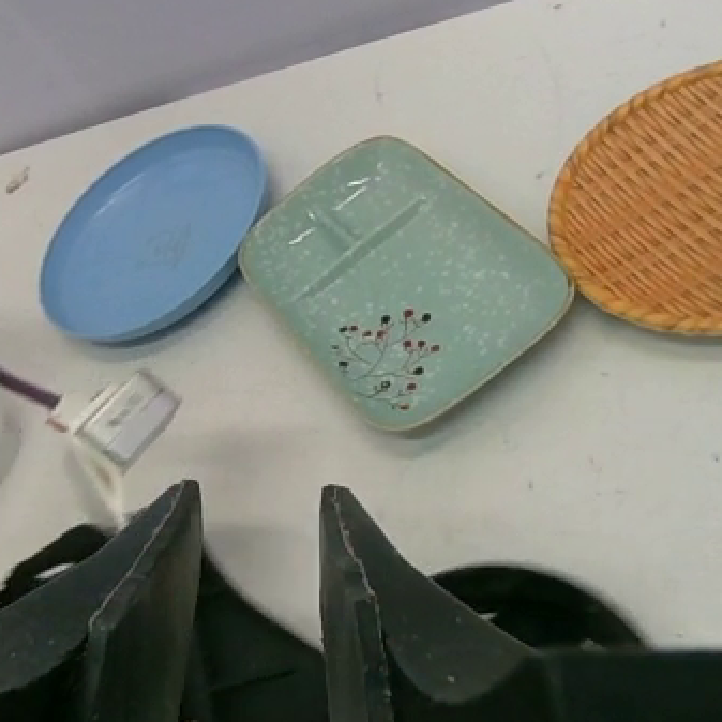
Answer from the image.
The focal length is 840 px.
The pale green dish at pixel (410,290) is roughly 13.2 centimeters across.
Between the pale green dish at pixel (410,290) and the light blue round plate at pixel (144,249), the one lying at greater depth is the light blue round plate.
